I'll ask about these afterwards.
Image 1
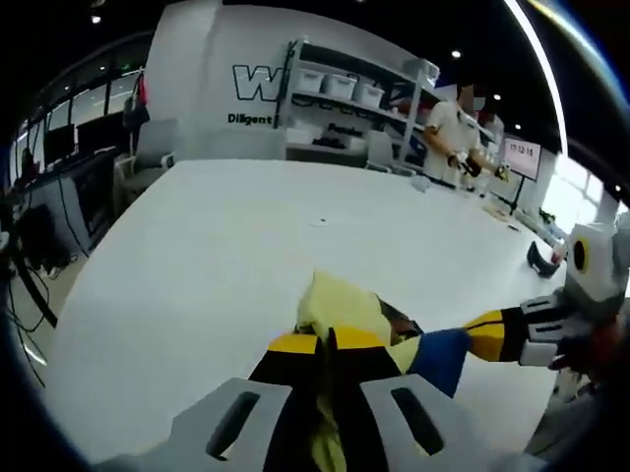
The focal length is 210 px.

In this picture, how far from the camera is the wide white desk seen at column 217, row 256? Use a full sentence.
The distance from the camera to the wide white desk seen at column 217, row 256 is 0.295 m.
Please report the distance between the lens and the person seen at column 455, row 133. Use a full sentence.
The distance between the lens and the person seen at column 455, row 133 is 1.141 m.
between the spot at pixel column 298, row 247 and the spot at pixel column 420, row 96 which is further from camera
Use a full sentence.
From the camera's viewpoint, the farther of the spot at pixel column 298, row 247 and the spot at pixel column 420, row 96 is the spot at pixel column 420, row 96.
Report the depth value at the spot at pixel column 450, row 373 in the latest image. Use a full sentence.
The spot at pixel column 450, row 373 in the latest image sits 0.103 m from the camera.
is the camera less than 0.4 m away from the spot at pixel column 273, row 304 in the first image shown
yes
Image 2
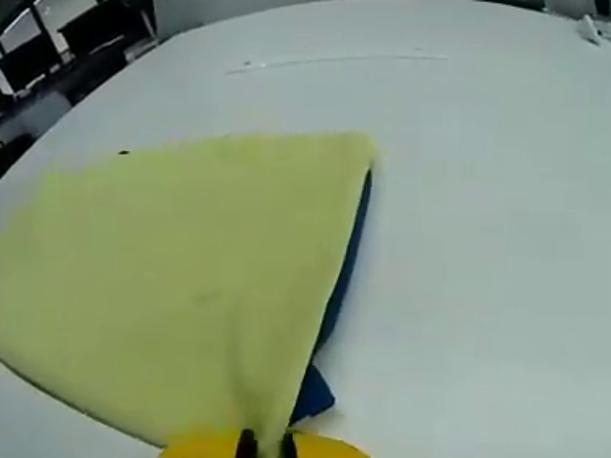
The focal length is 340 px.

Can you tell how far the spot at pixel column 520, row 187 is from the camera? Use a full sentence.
In camera coordinates, the spot at pixel column 520, row 187 has a depth of 0.184 m.
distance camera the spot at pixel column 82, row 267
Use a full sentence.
The depth of the spot at pixel column 82, row 267 is 0.199 m.
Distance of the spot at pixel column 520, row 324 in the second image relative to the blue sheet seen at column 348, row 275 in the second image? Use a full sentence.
Measured point to point, the blue sheet seen at column 348, row 275 in the second image and the spot at pixel column 520, row 324 in the second image are 0.085 m apart.
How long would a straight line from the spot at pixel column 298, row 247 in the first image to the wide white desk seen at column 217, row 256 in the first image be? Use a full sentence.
As the crow flies, the spot at pixel column 298, row 247 in the first image to the wide white desk seen at column 217, row 256 in the first image is 0.137 m.
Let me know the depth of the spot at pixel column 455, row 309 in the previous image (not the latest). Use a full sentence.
The image puts the spot at pixel column 455, row 309 in the previous image (not the latest) at a depth of 0.276 m.
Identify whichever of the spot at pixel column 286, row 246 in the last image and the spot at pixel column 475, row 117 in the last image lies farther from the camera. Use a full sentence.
When the spot at pixel column 286, row 246 in the last image and the spot at pixel column 475, row 117 in the last image are compared by camera distance, the farther is the spot at pixel column 475, row 117 in the last image.
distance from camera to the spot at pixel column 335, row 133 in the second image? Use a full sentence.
The depth of the spot at pixel column 335, row 133 in the second image is 0.245 m.
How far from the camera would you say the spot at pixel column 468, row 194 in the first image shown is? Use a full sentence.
In camera coordinates, the spot at pixel column 468, row 194 in the first image shown has a depth of 1.385 m.
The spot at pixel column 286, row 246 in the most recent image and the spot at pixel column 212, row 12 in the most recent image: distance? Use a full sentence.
The spot at pixel column 286, row 246 in the most recent image and the spot at pixel column 212, row 12 in the most recent image sit about 2.288 m from each other.
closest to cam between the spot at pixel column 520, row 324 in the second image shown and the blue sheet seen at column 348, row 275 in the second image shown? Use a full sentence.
When the spot at pixel column 520, row 324 in the second image shown and the blue sheet seen at column 348, row 275 in the second image shown are compared by distance to the camera, the closer is the spot at pixel column 520, row 324 in the second image shown.
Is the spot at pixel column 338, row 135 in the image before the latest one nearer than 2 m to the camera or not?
no
